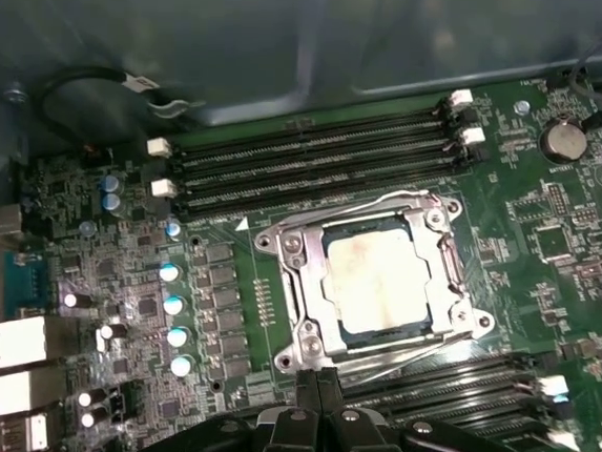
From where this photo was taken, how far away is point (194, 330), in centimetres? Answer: Around 19.0 cm.
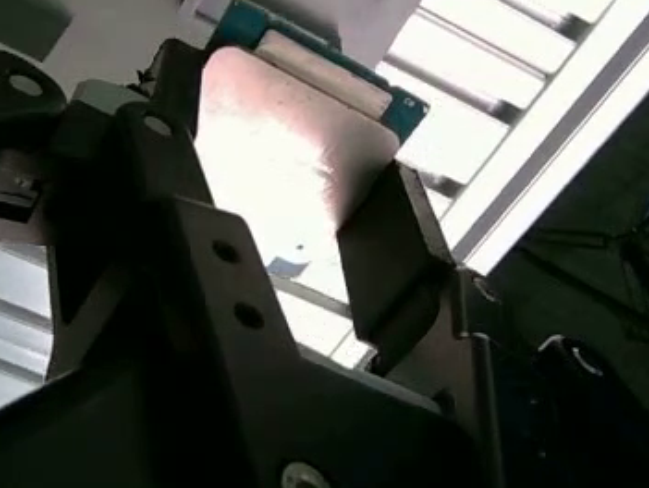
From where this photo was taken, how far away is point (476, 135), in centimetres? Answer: Around 30.3 cm.
